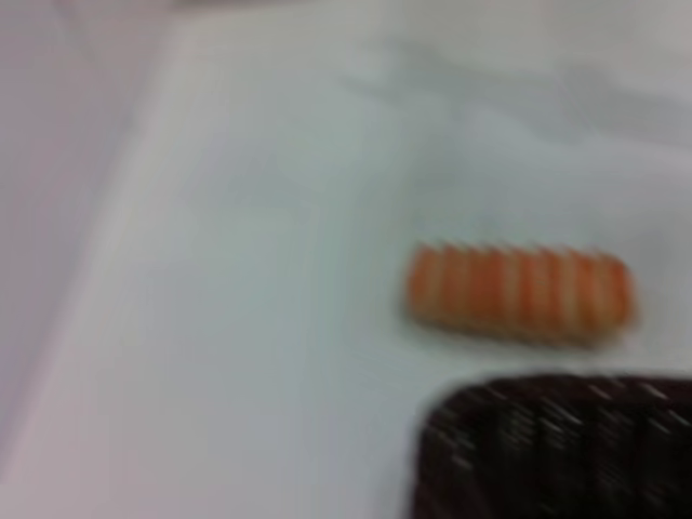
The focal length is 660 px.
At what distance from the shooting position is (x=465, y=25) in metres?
0.351

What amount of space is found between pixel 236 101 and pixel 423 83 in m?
0.098

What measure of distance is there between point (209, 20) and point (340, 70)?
10.7 cm

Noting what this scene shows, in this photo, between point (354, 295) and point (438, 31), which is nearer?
point (354, 295)

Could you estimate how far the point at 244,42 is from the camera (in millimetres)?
379

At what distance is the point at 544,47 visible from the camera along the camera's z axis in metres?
0.332

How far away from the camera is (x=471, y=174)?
29.3 cm

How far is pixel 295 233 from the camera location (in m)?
0.291

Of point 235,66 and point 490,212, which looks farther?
point 235,66

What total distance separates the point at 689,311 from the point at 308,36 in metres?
0.241

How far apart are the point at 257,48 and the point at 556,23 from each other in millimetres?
160

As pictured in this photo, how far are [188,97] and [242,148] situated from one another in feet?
0.185

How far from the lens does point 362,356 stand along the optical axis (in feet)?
0.824

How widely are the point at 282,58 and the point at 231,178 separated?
8.7 cm

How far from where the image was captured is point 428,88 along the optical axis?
0.328 m

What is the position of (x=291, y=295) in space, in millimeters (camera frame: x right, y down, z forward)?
(-20, 14, 273)

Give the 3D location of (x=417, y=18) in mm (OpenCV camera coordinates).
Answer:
(43, -132, 360)

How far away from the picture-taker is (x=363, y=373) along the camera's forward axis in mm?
247

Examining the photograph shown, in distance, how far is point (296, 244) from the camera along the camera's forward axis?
11.31 inches

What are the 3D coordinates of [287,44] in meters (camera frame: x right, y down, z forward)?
(-0.029, -0.121, 0.369)

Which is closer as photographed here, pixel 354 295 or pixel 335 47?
pixel 354 295
